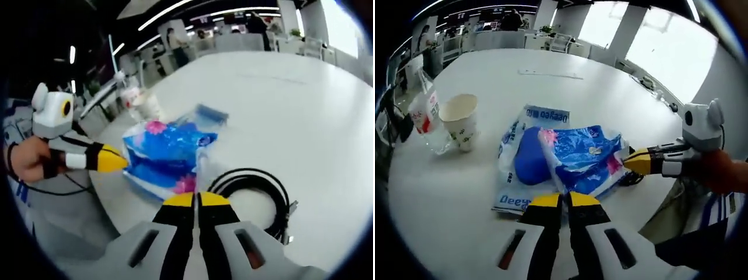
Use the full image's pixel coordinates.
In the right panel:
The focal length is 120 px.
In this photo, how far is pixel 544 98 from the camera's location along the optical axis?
327mm

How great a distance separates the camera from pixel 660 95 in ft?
3.46

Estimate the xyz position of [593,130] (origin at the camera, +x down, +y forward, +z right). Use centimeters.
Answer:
(-1.3, 18.7, 4.4)

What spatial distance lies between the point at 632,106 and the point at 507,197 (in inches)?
23.04

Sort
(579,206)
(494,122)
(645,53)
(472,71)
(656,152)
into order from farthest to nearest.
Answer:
(645,53)
(472,71)
(494,122)
(656,152)
(579,206)

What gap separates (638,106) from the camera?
544 millimetres

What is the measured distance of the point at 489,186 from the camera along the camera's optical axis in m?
0.15

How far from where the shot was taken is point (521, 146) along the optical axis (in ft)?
0.66

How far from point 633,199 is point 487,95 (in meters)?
0.43

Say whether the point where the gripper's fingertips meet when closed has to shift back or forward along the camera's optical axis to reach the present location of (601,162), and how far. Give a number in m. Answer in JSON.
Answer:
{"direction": "forward", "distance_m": 0.033}

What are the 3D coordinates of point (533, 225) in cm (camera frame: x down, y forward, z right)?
(5.2, 6.0, -1.9)

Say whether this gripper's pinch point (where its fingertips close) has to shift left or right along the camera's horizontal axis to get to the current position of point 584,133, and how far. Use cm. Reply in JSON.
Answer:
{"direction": "right", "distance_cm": 3.0}

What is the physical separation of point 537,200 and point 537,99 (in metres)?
0.28

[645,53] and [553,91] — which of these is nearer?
[553,91]

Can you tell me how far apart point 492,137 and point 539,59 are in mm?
602

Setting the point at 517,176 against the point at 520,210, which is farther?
the point at 517,176

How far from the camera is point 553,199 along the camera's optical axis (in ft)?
0.31

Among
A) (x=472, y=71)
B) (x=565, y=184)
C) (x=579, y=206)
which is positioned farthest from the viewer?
(x=472, y=71)

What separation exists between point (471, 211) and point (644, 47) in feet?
10.40

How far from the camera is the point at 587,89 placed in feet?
1.49

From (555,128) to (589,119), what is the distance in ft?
0.37

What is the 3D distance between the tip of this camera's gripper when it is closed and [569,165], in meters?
0.03

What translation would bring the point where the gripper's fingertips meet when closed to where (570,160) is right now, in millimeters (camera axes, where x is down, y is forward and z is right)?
(-27, 12, 9)

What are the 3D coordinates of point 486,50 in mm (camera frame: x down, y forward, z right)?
(-651, 591, -584)

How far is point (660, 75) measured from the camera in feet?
5.29

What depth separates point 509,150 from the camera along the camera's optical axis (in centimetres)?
19.3

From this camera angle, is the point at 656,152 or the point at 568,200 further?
the point at 656,152
